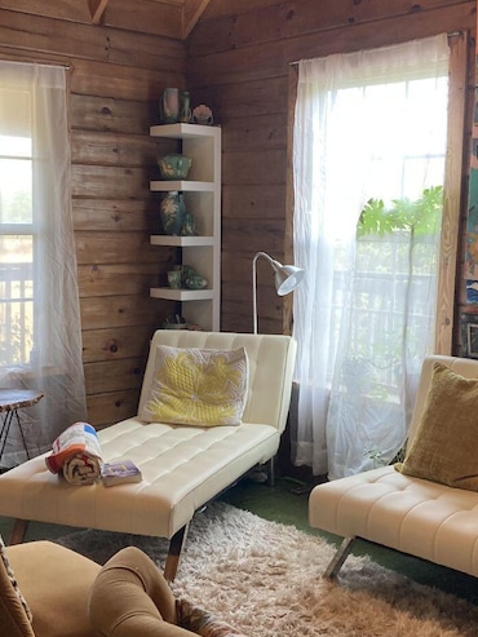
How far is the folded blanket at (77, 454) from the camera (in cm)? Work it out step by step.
Edge pixels: (77, 422), (77, 484)
Physical span ~ 23.4 cm
Apparent span = 484 - 422 = 62 px
Focal length ~ 890 px
Distance from the camera = focal length * physical span / apparent span = 890 * 23.4 / 62 = 335.9 cm
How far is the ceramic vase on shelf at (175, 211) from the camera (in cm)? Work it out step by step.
Edge pixels: (172, 191), (174, 236)
Physical span ~ 25.2 cm
Apparent span = sqrt((174 - 172)**2 + (236 - 191)**2) = 45 px
Distance from the camera = focal length * physical span / apparent span = 890 * 25.2 / 45 = 498.4 cm
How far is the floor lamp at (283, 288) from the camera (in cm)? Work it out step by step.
Edge pixels: (257, 252), (257, 334)
Physical span ~ 39.0 cm
Apparent span = 334 - 252 = 82 px
Distance from the camera = focal length * physical span / apparent span = 890 * 39.0 / 82 = 423.3 cm
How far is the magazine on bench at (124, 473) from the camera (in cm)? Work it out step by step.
Edge pixels: (100, 478), (141, 472)
Physical span ~ 15.5 cm
Apparent span = sqrt((141 - 100)**2 + (478 - 472)**2) = 41 px
Distance from the camera = focal length * physical span / apparent span = 890 * 15.5 / 41 = 336.5 cm
